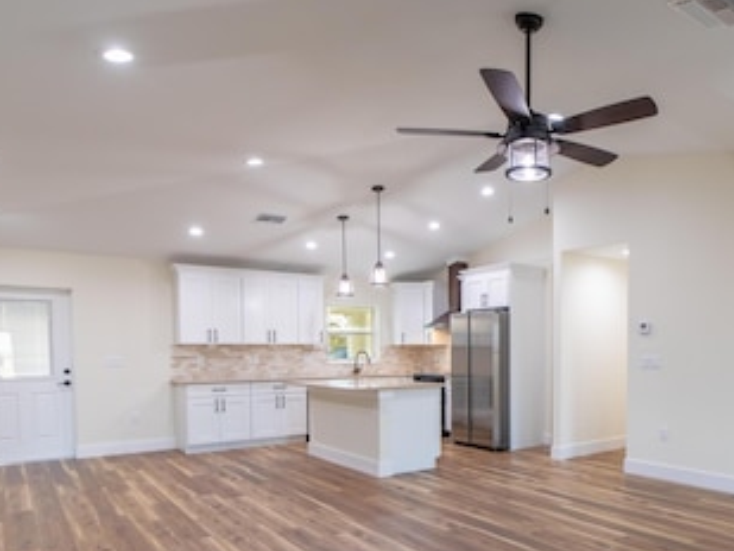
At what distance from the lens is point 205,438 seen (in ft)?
27.3

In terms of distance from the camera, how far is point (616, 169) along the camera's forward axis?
604cm

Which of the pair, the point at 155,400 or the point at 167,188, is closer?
the point at 167,188

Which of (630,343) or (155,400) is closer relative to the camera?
(630,343)

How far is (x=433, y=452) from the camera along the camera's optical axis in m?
6.52

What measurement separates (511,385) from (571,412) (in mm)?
945

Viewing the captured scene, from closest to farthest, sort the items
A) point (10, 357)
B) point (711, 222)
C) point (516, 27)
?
point (516, 27)
point (711, 222)
point (10, 357)

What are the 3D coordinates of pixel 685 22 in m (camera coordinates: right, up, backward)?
(1.49, 1.18, -2.82)

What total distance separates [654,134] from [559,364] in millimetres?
2796

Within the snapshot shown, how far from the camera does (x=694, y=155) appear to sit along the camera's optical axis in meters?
5.26

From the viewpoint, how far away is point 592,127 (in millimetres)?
3090

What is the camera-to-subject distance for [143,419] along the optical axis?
8.59 metres

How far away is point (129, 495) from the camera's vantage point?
595cm

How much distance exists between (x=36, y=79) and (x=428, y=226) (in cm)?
485

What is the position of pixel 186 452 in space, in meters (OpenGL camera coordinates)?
(-2.13, -2.24, -8.22)

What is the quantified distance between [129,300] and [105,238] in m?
1.02

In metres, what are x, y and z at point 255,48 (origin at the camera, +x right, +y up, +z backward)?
(-0.48, 1.08, -3.47)

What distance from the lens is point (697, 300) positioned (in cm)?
510

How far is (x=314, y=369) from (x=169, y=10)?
22.8ft

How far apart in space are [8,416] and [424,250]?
529 centimetres

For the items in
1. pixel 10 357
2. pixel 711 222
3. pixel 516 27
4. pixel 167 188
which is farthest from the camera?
pixel 10 357

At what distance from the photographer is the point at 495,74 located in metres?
2.67

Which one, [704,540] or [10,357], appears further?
[10,357]
